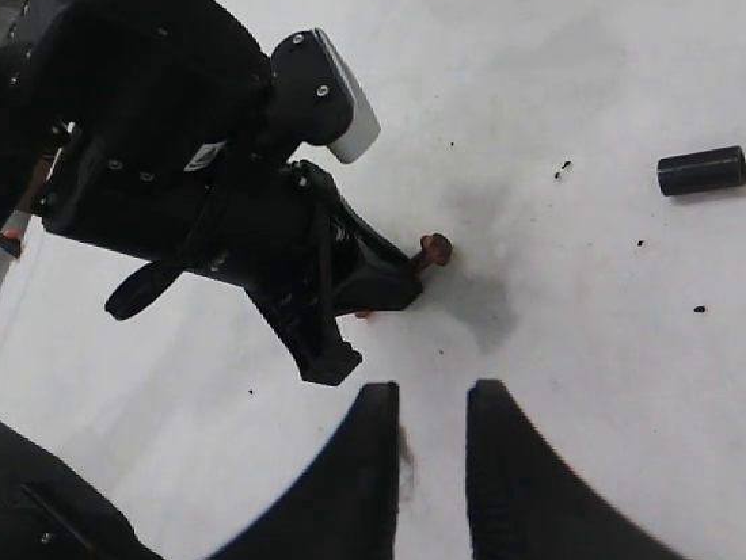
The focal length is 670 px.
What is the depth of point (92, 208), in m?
0.237
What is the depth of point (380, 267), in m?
0.334
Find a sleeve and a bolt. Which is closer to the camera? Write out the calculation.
Sleeve: pixel (703, 168), depth ≈ 29.5 cm
Bolt: pixel (434, 244), depth ≈ 36.8 cm
Compare the depths: 29.5 < 36.8
Closer to the camera: sleeve
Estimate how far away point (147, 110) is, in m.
0.222
